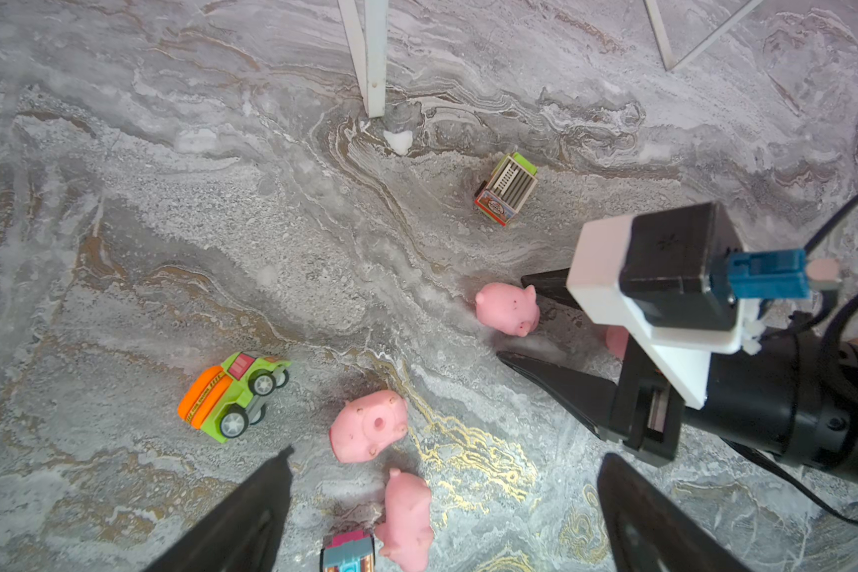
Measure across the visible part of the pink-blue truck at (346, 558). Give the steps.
Actual size ≈ 2.9 cm
Edges: (319, 558), (374, 558)
Apparent size = 374 − 319 = 55 px
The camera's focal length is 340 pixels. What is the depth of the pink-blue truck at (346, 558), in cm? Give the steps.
Depth = focal length × actual size / apparent size = 340 × 2.9 / 55 = 17.9 cm
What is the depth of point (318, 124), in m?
0.233
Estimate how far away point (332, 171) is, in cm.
23.1
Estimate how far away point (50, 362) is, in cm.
18.2
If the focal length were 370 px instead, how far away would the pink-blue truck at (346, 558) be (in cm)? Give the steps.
Depth = focal length × actual size / apparent size = 370 × 2.9 / 55 = 19.5 cm
